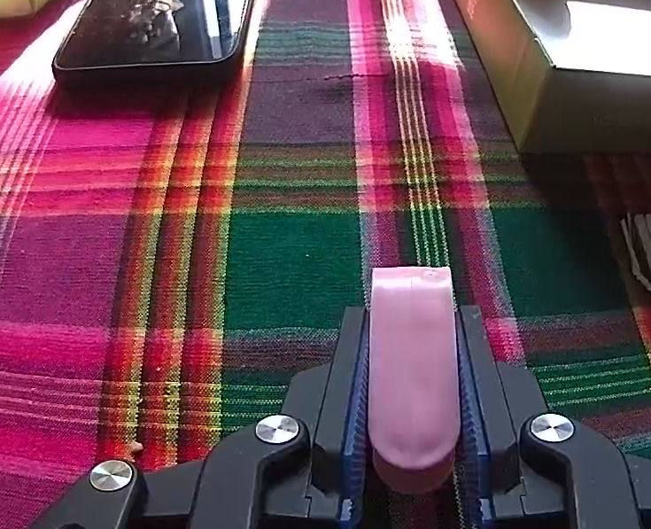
<question>Which is the more distant of point (x=397, y=528) and point (x=94, y=47)? Answer in a sentence.</question>
<answer>I'd go with point (x=94, y=47).</answer>
<question>quick q: point (x=347, y=375) under 0.05 metres from the cam? Write 1 for yes and 0 for no.</question>
<answer>0</answer>
<question>In this picture, how far from the camera is point (x=414, y=15)? I need it in m. Answer in a sentence.</question>
<answer>I'd say 0.208 metres.</answer>
<question>Find the depth of point (x=127, y=61). I need it in m. Tell me briefly.</question>
<answer>Roughly 0.176 metres from the viewpoint.</answer>
<question>If I'm looking through this camera, how far away is point (x=507, y=448)? I need it in m. Answer in a sentence.</question>
<answer>It's roughly 0.077 metres from the lens.</answer>
<question>distance camera point (x=251, y=234)
I need it in m. Answer in a sentence.</question>
<answer>The depth is 0.153 metres.</answer>
<question>Distance between point (x=507, y=448) and point (x=127, y=61) please
I need it in m. Answer in a sentence.</question>
<answer>It comes to 0.171 metres.</answer>
